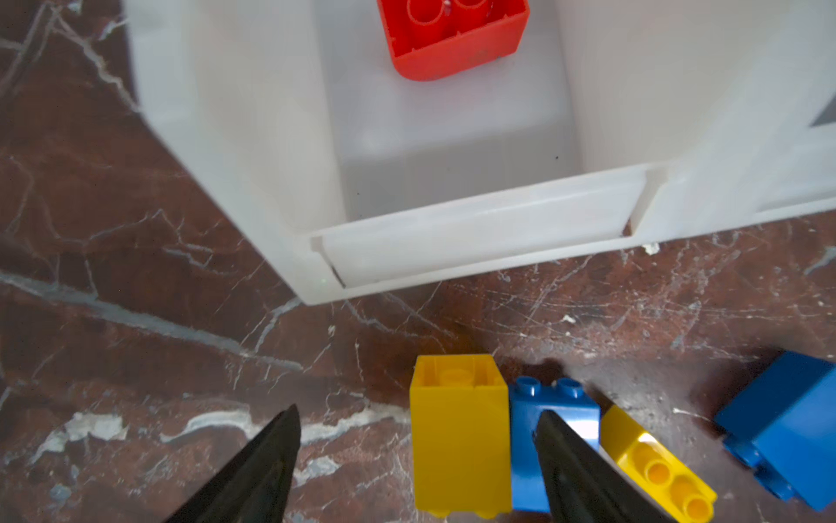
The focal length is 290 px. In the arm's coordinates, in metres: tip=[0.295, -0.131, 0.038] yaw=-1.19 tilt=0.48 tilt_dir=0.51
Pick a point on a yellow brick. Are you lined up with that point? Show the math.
Yellow brick: at (459, 434)
Where the gripper would land: (416, 423)
Offset right in the image: about 0.014 m
Offset up in the image: about -0.002 m
Image right, in the arm's axes = (cos(yaw), sin(yaw)) = (cos(-1.19), sin(-1.19)) = (0.372, -0.928)
Image up, in the arm's axes = (-sin(yaw), cos(yaw)) = (0.928, 0.372)
Move = offset right * image right + offset up * image up = 0.014 * (0.372, -0.928) + (-0.002) * (0.928, 0.372) = (0.003, -0.014) m
New position = tip + move = (0.295, -0.131) + (0.003, -0.014) = (0.298, -0.145) m
Distance to move = sqrt(0.003^2 + (-0.014)^2) = 0.014 m
Lined up (within 0.02 m)? 0.014 < 0.02, so yes
